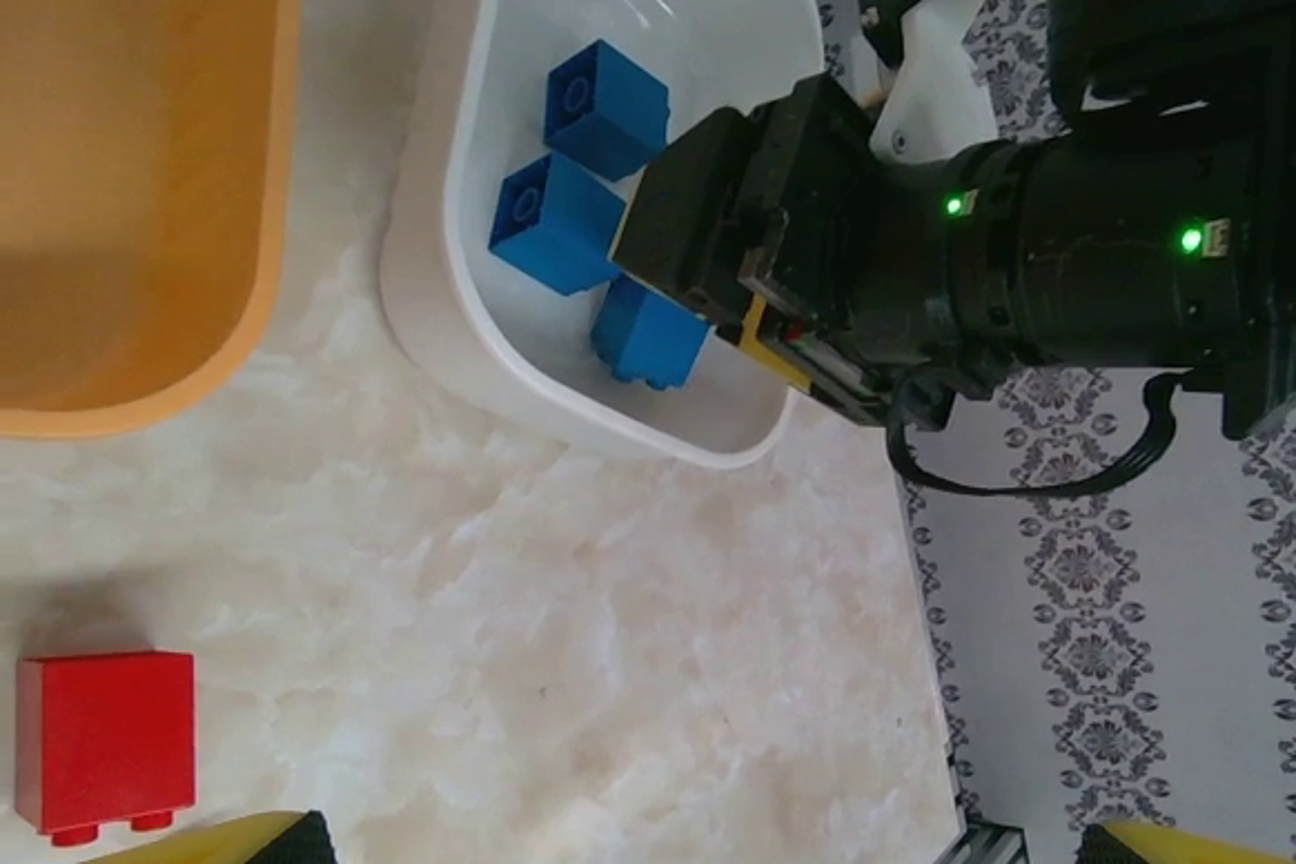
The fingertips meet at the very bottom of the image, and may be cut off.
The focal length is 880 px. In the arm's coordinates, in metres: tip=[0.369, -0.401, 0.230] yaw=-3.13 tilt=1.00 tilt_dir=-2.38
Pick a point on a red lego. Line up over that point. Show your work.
Red lego: pixel (105, 756)
Spot straight below the gripper: (145, 753)
Gap right in the picture ≈ -0.008 m
Gap up in the picture ≈ -0.001 m
Picture right, in the arm's axes = (cos(yaw), sin(yaw)) = (cos(-3.13), sin(-3.13)) = (-1.000, -0.012)
Picture up, in the arm's axes = (-sin(yaw), cos(yaw)) = (0.012, -1.000)
Move = gap right * picture right + gap up * picture up = -0.008 * (-1.000, -0.012) + (-0.001) * (0.012, -1.000) = (0.008, 0.001) m
New position = tip + move = (0.369, -0.401) + (0.008, 0.001) = (0.377, -0.400) m
Distance to move = sqrt(0.008^2 + 0.001^2) = 0.008 m
Lined up to begin with (within 0.02 m)? 0.008 < 0.02, so yes
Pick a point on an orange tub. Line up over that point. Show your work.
Orange tub: pixel (145, 110)
Spot straight below the gripper: (145, 753)
Gap right in the picture ≈ -0.011 m
Gap up in the picture ≈ 0.174 m
Picture right, in the arm's axes = (cos(yaw), sin(yaw)) = (cos(-3.13), sin(-3.13)) = (-1.000, -0.012)
Picture up, in the arm's axes = (-sin(yaw), cos(yaw)) = (0.012, -1.000)
Move = gap right * picture right + gap up * picture up = -0.011 * (-1.000, -0.012) + 0.174 * (0.012, -1.000) = (0.013, -0.174) m
New position = tip + move = (0.369, -0.401) + (0.013, -0.174) = (0.382, -0.575) m
Distance to move = sqrt(0.013^2 + (-0.174)^2) = 0.174 m
Lined up to begin with (within 0.02 m)? 0.174 >= 0.02, so no
